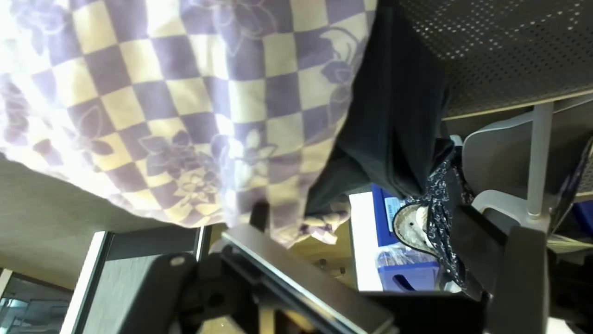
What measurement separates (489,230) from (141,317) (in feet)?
0.410

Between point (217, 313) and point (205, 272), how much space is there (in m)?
0.015

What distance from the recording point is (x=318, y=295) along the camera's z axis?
81 millimetres

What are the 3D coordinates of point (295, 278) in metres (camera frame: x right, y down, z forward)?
(-0.001, 0.028, 0.088)

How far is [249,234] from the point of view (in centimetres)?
11.6

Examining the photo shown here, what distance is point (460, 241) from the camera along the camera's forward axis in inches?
6.05

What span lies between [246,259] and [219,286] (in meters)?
0.013

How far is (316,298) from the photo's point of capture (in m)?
0.080

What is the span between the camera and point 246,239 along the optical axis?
0.113 metres

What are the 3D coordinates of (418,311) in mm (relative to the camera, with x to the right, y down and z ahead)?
(30, 36, 85)

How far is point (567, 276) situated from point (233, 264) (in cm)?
9.3

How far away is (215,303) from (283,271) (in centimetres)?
3.3

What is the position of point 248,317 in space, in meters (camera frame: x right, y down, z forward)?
(-0.016, 0.048, 0.110)

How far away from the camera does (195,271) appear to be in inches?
4.01

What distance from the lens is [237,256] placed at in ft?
0.354

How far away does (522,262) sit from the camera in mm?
100

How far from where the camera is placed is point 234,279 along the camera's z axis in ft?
0.354
